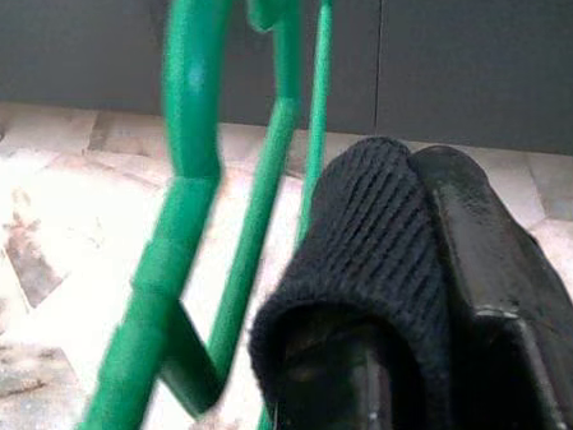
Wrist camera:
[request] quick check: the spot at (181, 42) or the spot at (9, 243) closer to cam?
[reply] spot at (181, 42)
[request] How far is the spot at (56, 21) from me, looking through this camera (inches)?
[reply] 34.8
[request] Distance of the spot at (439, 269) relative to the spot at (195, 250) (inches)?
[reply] 1.2
